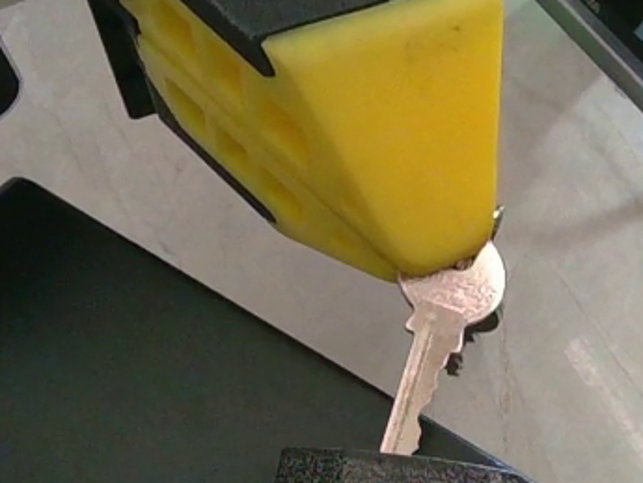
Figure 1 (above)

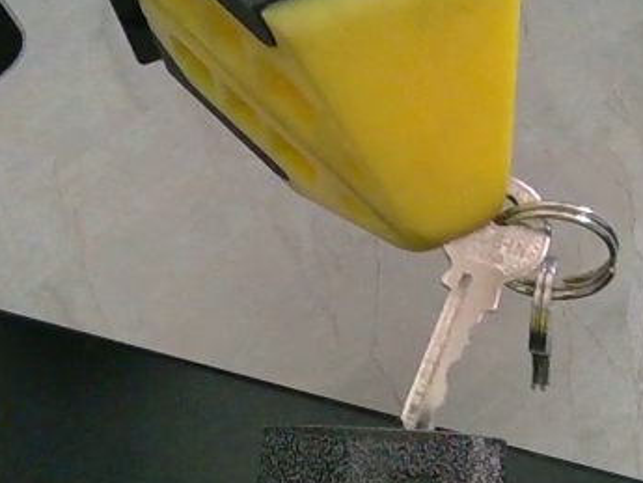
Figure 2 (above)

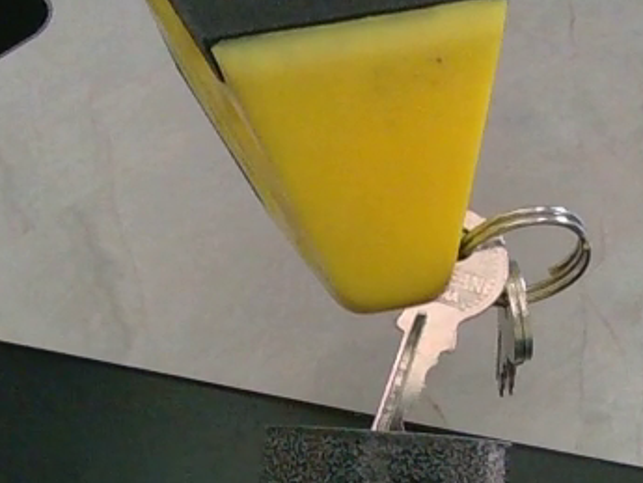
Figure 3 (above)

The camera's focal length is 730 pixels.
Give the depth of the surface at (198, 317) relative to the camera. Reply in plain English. Close to 33.0 centimetres.
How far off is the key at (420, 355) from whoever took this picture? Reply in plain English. Close to 10.0 centimetres.
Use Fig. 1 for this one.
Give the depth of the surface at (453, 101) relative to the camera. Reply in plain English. Somewhere near 9.9 centimetres.
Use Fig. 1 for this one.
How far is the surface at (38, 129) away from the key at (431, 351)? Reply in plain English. I get 35.6 centimetres.
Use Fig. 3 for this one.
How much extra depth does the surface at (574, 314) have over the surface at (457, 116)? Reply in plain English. 22.1 centimetres.
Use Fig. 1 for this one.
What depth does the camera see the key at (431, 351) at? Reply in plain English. Looks like 10.1 centimetres.
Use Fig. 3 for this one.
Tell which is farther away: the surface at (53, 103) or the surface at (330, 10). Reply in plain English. Probably the surface at (53, 103).
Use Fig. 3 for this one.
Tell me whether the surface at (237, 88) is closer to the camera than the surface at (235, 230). yep
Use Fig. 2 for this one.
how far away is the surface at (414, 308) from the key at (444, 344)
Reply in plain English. 22.2 centimetres
